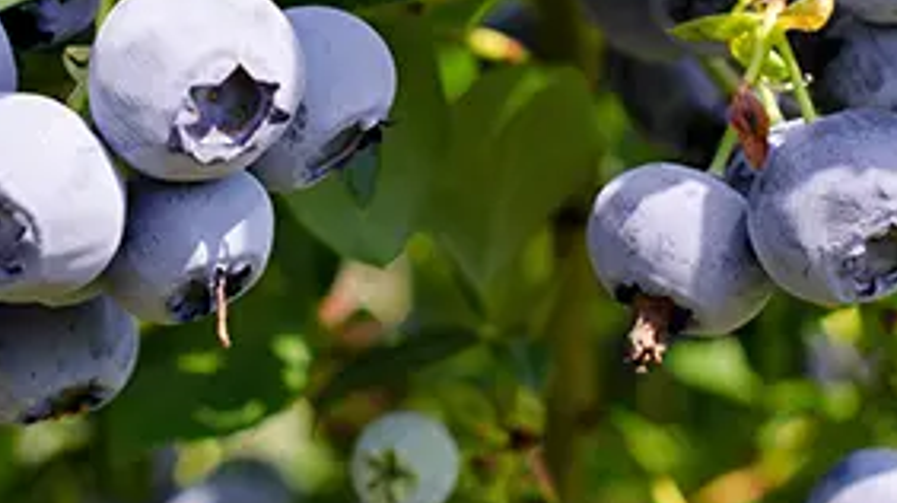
### quick check: the point at (882, 49) or the point at (523, 167) closer to cam? Answer in a sentence.
Looking at the point at (882, 49) and the point at (523, 167), the camera sits closer to the point at (882, 49).

### If you measured straight from the blueberry at pixel (195, 77) to the point at (873, 205) with a ruler, what would you get (cm)? Answer in a sentence.
distance from the blueberry at pixel (195, 77) to the point at (873, 205) is roughly 5.3 centimeters

### please estimate depth for the blueberry at pixel (195, 77)
Answer in cm. Answer in a sentence.
Seen from the camera, the blueberry at pixel (195, 77) lies at a depth of 24.3 centimeters.

### The point at (873, 205) is how far from the camera (cm)? Answer in a sentence.
Seen from the camera, the point at (873, 205) lies at a depth of 25.9 centimeters.

